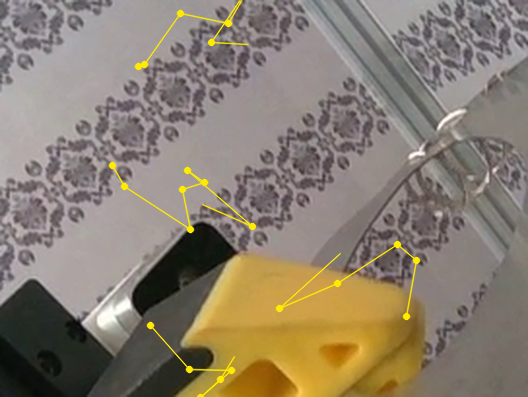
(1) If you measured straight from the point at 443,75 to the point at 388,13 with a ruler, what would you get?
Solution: 8.1 centimeters
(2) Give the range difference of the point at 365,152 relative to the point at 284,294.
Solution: 67.8 centimeters
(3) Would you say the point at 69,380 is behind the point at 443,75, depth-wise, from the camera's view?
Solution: nope
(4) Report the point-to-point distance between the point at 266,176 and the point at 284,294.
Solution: 65.0 centimeters
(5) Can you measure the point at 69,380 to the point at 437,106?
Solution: 68.5 centimeters
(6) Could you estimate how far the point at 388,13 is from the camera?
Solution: 76.4 centimeters
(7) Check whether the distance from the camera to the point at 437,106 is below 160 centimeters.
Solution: yep
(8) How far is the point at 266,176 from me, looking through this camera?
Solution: 78.2 centimeters
